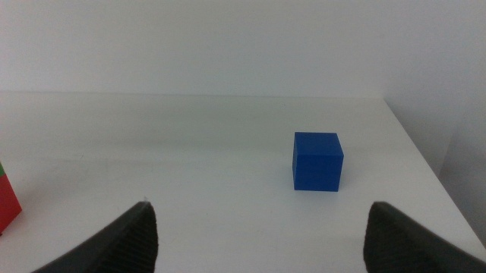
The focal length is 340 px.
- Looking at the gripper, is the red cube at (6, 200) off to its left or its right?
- Left
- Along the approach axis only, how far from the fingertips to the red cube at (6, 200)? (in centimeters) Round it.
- 20 centimeters
